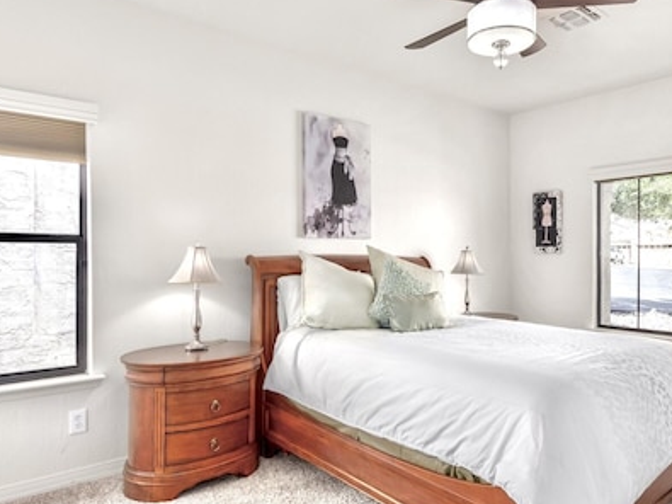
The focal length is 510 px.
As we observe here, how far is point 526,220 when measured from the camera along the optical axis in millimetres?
4933

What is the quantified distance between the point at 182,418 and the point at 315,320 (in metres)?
0.85

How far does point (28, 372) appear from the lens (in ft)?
9.37

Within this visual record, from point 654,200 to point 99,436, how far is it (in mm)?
4382

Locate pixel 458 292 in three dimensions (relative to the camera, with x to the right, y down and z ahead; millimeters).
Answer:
(1152, 372, 4625)

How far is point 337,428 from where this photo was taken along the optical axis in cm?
256

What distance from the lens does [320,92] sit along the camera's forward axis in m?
3.80

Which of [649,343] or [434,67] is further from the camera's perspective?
[434,67]

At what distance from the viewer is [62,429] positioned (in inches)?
113

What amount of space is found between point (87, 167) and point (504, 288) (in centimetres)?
377

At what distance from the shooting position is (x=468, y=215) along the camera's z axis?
4745mm

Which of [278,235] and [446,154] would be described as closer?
[278,235]

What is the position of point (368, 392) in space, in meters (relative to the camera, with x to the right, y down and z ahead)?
(0.16, 0.65, 2.33)

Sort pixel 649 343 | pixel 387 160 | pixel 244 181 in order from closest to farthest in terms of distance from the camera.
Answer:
pixel 649 343, pixel 244 181, pixel 387 160

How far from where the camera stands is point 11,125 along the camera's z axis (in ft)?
9.04

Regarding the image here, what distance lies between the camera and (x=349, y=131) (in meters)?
3.90

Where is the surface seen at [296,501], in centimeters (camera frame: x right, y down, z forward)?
(-18, 123, 254)

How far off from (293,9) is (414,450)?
8.23 feet

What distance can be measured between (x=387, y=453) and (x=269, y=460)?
42.8 inches

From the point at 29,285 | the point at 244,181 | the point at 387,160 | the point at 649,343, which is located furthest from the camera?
the point at 387,160

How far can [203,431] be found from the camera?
271 cm

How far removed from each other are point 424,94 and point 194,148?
2.13 metres

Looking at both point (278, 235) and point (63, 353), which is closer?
point (63, 353)
